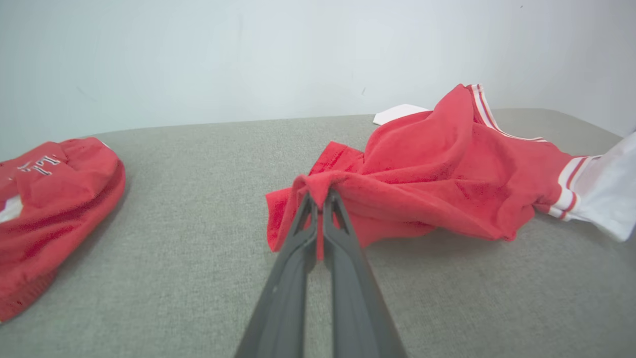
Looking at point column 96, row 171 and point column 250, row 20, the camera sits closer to point column 96, row 171.
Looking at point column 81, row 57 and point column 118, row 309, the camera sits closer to point column 118, row 309.
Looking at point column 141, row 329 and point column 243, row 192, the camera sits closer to point column 141, row 329.
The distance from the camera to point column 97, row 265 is 17.6 centimeters.
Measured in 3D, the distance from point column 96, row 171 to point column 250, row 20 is 41.5 centimeters.
